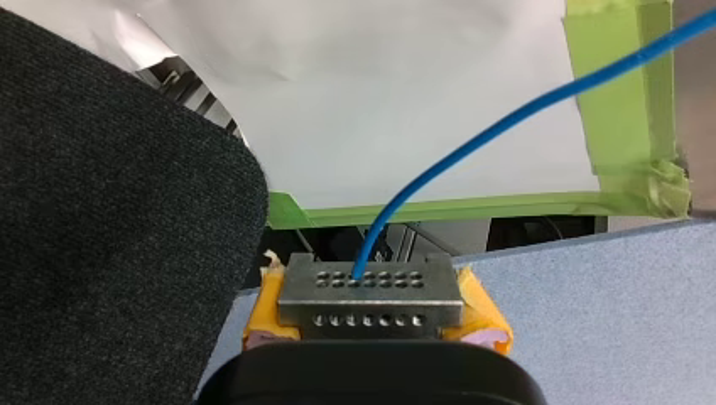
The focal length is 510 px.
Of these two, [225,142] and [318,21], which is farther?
[225,142]

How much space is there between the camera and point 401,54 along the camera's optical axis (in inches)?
11.17

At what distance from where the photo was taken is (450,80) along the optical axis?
28.5 centimetres

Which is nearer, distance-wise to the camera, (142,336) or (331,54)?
(331,54)

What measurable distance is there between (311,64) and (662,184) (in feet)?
0.727

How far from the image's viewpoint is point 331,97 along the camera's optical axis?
13.19 inches

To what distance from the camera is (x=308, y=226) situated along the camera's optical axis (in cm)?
47.3

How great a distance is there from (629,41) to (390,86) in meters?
0.127

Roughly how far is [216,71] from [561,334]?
1.071 ft

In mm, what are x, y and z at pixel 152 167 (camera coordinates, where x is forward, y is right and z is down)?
(376, -153, -36)

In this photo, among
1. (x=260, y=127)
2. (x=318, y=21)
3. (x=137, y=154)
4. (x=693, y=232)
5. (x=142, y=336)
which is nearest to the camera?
(x=318, y=21)

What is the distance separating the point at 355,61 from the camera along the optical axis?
301mm

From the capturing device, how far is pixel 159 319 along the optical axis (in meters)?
0.353

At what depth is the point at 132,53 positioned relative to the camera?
0.372 meters

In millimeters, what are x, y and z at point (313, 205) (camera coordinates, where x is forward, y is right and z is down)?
(441, -41, -10)

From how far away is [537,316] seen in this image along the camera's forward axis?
1.266ft

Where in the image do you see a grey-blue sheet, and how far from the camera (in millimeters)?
(608,319), 375 millimeters

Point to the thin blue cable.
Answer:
(507,118)

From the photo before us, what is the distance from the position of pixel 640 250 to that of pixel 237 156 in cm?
30.2
